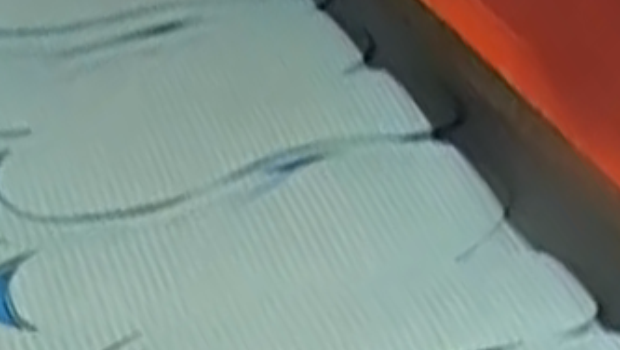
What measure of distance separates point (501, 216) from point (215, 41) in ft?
0.64

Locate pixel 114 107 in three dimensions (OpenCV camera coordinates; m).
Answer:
(-0.103, -0.036, 0.700)

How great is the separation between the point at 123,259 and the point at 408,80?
0.23m

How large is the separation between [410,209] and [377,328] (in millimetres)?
102

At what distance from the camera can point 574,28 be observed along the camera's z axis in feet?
2.08

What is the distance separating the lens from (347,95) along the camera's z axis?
738 mm

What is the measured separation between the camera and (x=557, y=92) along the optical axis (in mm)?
640

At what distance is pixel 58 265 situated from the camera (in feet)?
2.04

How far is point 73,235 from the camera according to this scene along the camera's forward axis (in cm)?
64.3

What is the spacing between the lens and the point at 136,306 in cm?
60.6

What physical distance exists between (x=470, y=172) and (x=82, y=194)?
0.674 ft

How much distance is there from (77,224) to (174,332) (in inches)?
3.51

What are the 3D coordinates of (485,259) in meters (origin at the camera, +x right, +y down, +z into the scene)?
(0.086, 0.042, 0.654)

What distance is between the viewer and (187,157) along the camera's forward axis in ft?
2.20

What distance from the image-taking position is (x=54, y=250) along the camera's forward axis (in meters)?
0.64

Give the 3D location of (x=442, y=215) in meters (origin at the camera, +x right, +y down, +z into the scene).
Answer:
(0.068, 0.021, 0.681)

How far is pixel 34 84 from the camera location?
0.72 m
